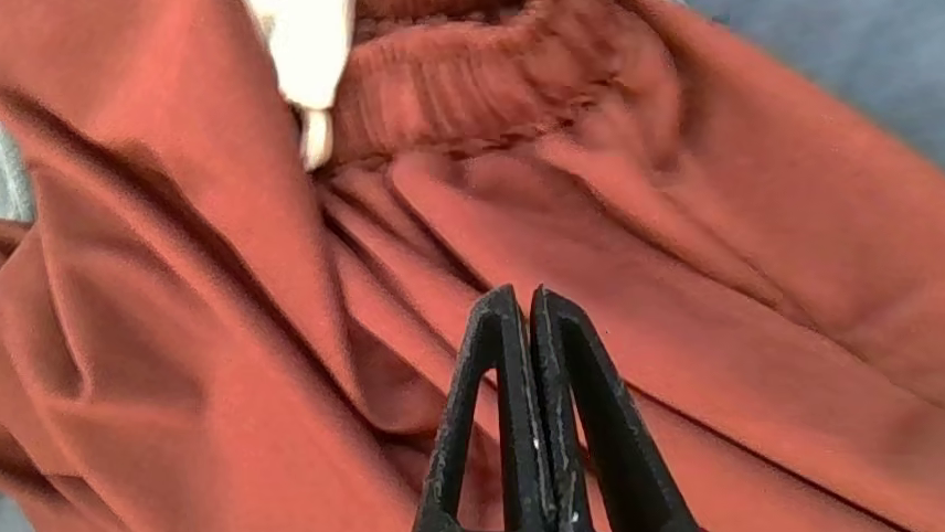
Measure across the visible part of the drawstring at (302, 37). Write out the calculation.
Physical span ~ 2.6 cm
Endpoints: (270, 50), (352, 18)
Span in pixels = sqrt((352 - 270)**2 + (50 - 18)**2) = 88 px
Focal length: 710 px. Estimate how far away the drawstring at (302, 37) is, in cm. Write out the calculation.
Distance = focal length * physical span / span in pixels = 710 * 2.6 / 88 = 21.0 cm
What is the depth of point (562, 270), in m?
0.187
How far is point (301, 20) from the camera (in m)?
0.203
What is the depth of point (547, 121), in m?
0.201
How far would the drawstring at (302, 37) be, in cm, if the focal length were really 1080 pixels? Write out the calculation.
Distance = focal length * physical span / span in pixels = 1080 * 2.6 / 88 = 31.9 cm
